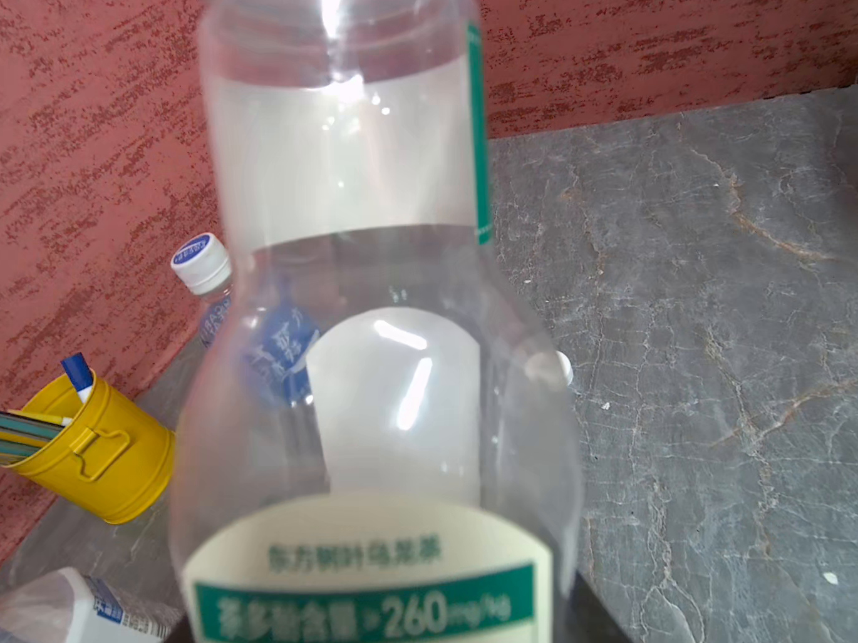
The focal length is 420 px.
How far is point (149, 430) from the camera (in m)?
0.413
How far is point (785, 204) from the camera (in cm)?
36.0
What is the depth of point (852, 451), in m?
0.234
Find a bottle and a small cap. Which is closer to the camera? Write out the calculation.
Bottle: pixel (62, 615), depth ≈ 15.5 cm
Small cap: pixel (200, 263), depth ≈ 24.5 cm
Compare the depths: 15.5 < 24.5
Closer to the camera: bottle
